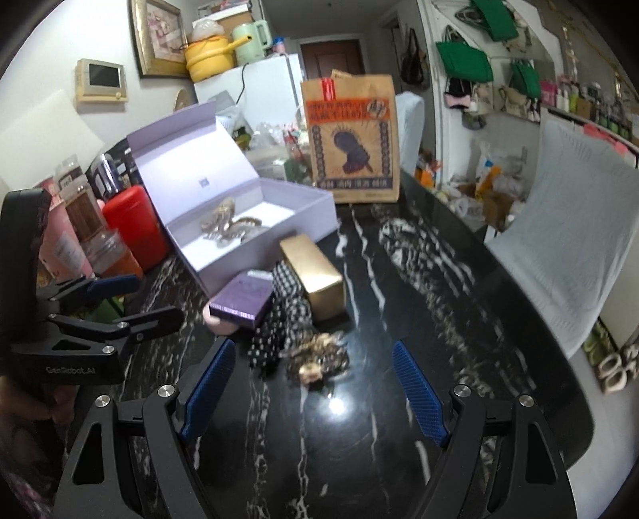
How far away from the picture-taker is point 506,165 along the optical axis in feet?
4.73

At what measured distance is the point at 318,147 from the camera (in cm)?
38.8

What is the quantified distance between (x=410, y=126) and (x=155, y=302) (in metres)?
0.72

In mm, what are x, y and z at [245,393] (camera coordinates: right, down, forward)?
(-63, 110, 198)

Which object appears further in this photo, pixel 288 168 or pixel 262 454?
pixel 288 168

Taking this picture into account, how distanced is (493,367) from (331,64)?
13.618 feet

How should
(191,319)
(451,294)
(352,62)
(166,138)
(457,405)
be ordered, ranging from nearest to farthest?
(457,405) < (451,294) < (191,319) < (166,138) < (352,62)

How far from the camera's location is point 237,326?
25.6 cm

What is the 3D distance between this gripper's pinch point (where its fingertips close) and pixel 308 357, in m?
0.07

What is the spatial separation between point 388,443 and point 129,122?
3.251 ft

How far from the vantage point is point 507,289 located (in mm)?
227

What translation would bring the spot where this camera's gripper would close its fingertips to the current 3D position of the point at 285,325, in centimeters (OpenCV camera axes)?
(-2.9, 1.4, 10.2)

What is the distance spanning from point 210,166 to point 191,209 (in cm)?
10.8

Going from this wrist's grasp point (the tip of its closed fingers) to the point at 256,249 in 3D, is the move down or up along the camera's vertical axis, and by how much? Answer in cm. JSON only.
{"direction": "up", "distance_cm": 6.5}

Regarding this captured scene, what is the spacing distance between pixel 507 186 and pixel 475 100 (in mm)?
733

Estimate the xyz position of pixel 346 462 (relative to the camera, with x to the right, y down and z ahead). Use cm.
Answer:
(2.3, 13.9, 14.0)

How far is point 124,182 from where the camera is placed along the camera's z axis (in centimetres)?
40.3

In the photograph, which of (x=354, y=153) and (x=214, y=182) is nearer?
(x=354, y=153)

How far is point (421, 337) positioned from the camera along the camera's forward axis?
21.1cm

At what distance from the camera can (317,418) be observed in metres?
0.17

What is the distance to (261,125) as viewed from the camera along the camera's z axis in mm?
561

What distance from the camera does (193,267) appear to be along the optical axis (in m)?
0.27

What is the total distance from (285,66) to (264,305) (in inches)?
44.74

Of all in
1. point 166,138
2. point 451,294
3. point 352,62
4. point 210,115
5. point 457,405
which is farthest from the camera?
point 352,62

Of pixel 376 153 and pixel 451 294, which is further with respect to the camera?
pixel 376 153

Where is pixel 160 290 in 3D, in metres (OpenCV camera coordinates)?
(-0.252, 0.029, 0.344)

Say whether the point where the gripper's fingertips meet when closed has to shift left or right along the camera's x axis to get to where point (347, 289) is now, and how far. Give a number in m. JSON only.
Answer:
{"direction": "right", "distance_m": 0.036}
